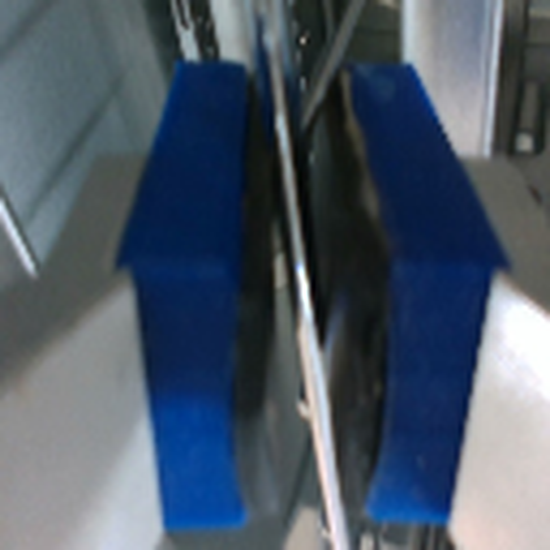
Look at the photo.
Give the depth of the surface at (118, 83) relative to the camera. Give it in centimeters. approximately 14.8cm
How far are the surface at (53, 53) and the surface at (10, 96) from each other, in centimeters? approximately 1.5cm
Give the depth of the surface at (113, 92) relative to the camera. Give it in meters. approximately 0.147m
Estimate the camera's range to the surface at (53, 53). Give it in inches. approximately 5.1in
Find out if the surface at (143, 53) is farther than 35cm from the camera no
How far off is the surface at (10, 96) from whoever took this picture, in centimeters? approximately 12.1cm
